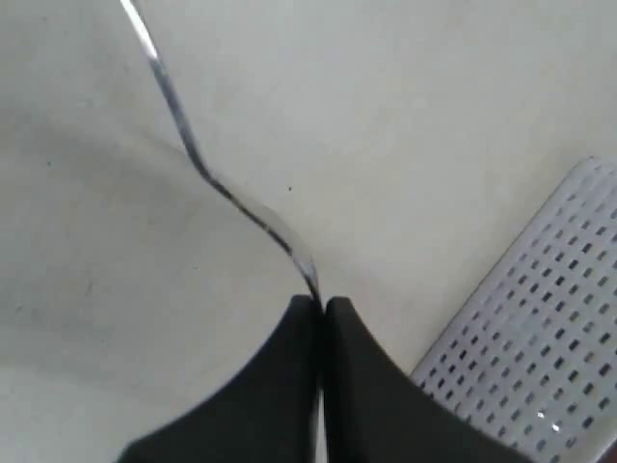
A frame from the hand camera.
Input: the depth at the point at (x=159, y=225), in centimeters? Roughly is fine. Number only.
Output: 18
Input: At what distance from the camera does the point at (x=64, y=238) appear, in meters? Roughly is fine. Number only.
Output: 0.17
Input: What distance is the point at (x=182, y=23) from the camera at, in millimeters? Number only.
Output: 152
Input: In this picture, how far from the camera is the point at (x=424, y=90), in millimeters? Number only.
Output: 195
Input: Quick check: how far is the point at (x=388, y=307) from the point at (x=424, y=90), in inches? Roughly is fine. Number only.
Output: 4
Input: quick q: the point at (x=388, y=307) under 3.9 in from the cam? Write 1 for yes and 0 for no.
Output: 0
